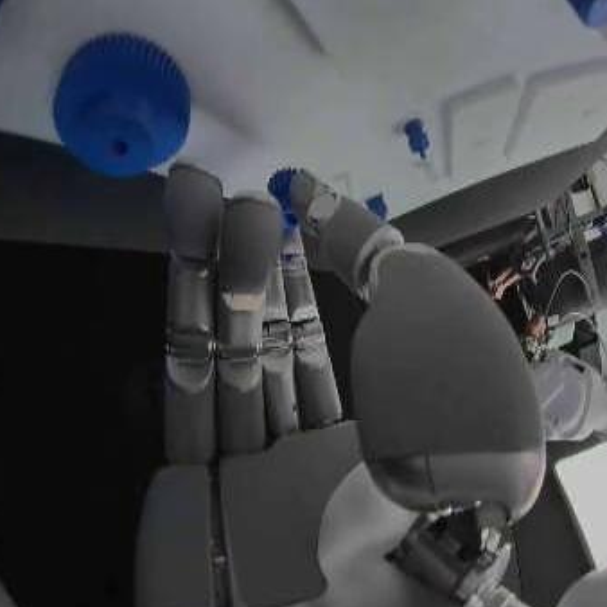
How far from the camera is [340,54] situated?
0.271 feet

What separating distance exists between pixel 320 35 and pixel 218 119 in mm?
61

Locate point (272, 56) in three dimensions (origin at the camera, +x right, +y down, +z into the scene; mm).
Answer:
(-16, -82, 81)

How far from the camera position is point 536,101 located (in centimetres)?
9.6

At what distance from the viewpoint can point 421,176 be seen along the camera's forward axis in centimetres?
20.4

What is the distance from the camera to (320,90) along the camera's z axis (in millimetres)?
102

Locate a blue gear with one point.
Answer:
[119,103]

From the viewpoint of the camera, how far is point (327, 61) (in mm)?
87

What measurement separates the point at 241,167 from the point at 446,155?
167 millimetres

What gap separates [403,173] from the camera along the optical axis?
7.61 inches

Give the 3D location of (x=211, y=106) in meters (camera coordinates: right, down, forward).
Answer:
(-0.047, -0.074, 0.098)

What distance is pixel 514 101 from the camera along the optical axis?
9.9 cm

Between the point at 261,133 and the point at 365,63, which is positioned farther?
the point at 261,133

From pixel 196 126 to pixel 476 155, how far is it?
0.223 m

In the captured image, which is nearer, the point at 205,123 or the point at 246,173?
the point at 205,123

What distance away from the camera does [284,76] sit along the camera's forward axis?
91 millimetres

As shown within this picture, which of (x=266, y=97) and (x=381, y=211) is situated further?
(x=381, y=211)

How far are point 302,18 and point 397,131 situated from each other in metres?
0.098
